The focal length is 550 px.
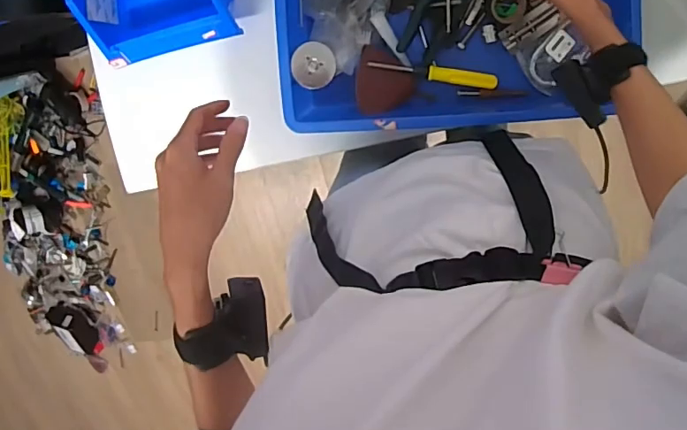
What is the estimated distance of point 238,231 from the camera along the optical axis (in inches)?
64.97

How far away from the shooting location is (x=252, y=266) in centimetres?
168.0

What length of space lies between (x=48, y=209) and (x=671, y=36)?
1.766 m

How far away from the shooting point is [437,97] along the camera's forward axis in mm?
673

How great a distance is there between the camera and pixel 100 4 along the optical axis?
0.634 m

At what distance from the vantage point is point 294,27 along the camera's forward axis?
62.8 centimetres

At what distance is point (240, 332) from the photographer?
44.5cm

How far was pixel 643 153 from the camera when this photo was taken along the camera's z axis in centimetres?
41.6

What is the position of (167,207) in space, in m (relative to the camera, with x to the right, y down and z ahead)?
(-0.142, -0.001, 0.424)

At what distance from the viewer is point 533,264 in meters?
0.431

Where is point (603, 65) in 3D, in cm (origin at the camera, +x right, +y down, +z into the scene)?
(23.7, -13.4, 44.5)

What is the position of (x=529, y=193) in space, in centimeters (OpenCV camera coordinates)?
(16.7, -1.7, 47.2)

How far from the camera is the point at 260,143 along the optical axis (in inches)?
29.25
